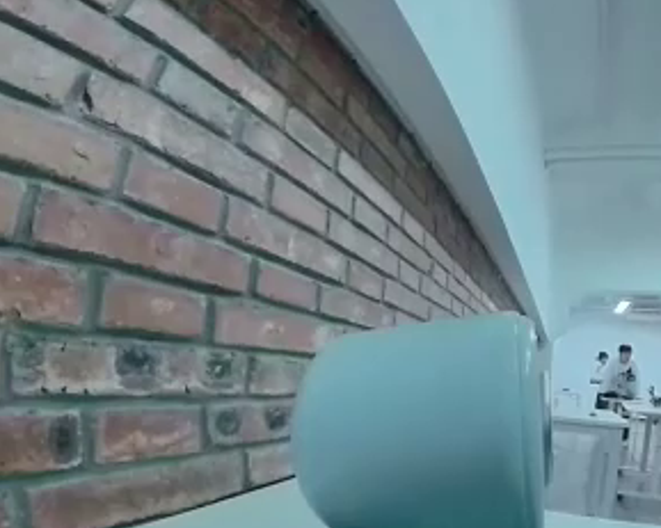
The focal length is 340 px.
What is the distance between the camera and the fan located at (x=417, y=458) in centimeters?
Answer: ~6.2 centimeters
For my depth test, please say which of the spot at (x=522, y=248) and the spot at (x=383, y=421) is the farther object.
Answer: The spot at (x=522, y=248)
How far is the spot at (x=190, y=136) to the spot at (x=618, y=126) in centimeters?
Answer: ~311.4 centimeters
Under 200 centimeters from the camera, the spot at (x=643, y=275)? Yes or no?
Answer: No
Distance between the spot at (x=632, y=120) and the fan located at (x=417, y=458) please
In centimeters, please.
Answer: ~321.6 centimeters
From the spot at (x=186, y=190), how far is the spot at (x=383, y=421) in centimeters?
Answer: ~35.8 centimeters
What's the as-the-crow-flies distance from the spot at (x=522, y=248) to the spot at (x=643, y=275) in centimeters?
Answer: ~283.0 centimeters
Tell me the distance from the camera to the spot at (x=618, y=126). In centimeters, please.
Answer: ~220.1 centimeters
